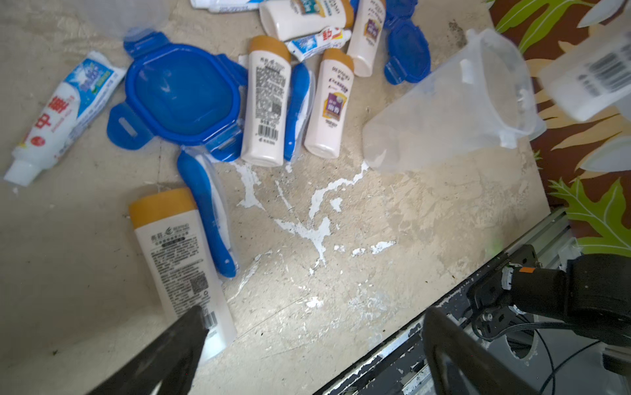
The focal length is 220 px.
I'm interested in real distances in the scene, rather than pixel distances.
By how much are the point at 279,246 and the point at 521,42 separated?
0.70 m

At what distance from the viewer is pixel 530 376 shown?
34.8cm

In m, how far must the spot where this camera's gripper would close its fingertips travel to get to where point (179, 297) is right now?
0.11

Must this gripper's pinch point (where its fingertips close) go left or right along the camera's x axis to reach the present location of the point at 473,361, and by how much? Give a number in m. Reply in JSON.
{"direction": "right", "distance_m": 0.048}

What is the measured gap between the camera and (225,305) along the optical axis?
0.17m

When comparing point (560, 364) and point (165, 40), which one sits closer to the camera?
point (165, 40)

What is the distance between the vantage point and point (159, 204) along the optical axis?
0.16 m

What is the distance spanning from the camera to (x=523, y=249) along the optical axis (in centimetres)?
39.1

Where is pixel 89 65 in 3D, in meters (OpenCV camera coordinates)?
(-0.167, -0.090, 0.165)

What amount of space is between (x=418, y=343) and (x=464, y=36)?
0.51m

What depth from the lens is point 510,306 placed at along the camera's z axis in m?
0.34

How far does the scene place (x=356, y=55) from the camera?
0.869 ft

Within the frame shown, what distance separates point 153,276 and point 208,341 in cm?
5.8

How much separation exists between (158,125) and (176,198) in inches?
2.32

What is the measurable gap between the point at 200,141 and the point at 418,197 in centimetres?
27.3

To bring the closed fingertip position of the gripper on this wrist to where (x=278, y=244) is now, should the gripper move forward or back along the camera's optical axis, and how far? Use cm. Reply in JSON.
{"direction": "forward", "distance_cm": 12.0}

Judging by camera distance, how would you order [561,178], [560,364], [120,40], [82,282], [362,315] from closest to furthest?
[82,282]
[120,40]
[362,315]
[560,364]
[561,178]

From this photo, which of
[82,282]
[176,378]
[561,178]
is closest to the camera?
[176,378]

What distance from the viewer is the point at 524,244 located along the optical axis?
40.7 cm

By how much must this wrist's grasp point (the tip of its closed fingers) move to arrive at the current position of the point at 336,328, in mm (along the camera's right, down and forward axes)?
(23, 77, 133)

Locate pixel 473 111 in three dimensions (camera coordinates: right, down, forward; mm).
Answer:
(117, -57, 162)

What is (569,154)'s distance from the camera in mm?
478

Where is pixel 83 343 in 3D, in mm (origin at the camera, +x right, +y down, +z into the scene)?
(-156, 94, 149)

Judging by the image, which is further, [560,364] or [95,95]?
[560,364]

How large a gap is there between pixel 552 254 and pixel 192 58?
26.48 inches

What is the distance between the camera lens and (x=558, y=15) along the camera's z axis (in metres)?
0.45

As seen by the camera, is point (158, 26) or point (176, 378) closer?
point (176, 378)
